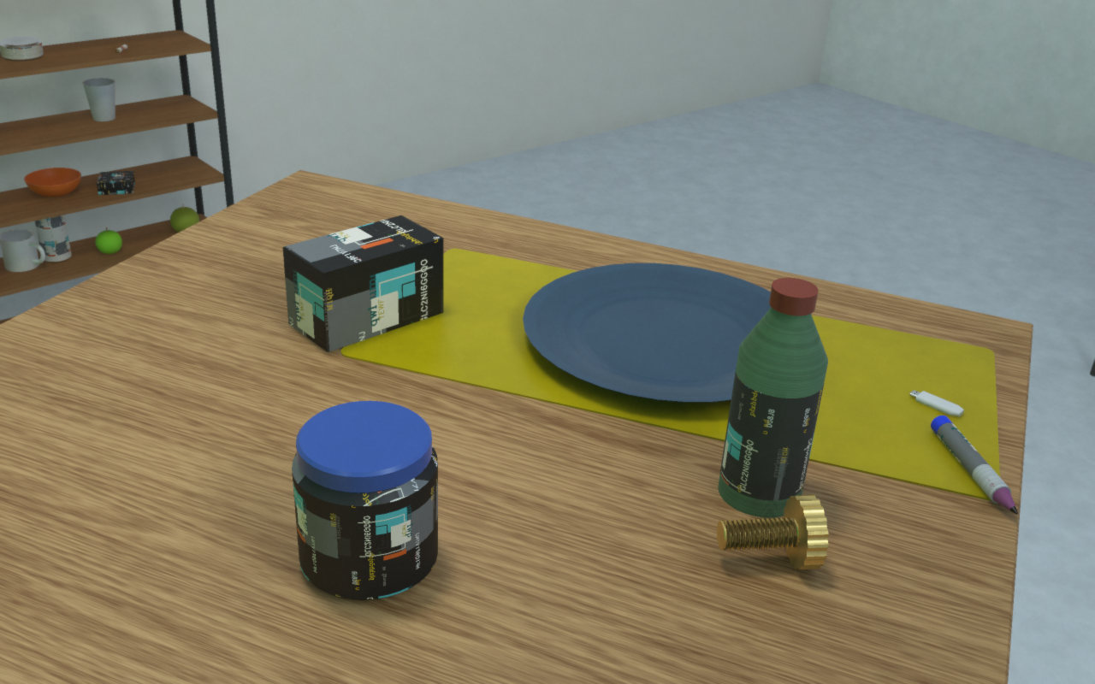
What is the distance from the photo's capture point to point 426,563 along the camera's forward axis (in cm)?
67.7

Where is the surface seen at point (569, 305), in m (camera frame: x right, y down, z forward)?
(0.020, -0.034, 1.005)

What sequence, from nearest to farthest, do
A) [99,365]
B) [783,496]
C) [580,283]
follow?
[783,496] → [99,365] → [580,283]

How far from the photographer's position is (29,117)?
282.7 centimetres

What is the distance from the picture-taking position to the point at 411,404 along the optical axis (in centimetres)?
86.7

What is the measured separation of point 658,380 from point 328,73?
8.869 feet

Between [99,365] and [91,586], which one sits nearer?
[91,586]

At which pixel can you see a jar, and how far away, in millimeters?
[366,499], 628 millimeters

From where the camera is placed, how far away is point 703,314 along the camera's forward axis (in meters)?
1.02

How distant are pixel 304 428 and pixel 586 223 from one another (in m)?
2.81

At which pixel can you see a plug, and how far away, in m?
(938, 403), 0.893 m

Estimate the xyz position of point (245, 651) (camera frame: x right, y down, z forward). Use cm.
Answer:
(-17.5, 17.9, 62.7)

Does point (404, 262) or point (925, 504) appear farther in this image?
point (404, 262)

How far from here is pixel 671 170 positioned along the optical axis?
3.90m

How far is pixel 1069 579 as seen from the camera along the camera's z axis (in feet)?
6.66

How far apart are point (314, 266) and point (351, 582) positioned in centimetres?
33.1

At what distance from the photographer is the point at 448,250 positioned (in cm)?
112.5

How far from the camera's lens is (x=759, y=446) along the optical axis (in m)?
0.73

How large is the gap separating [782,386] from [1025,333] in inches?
17.29
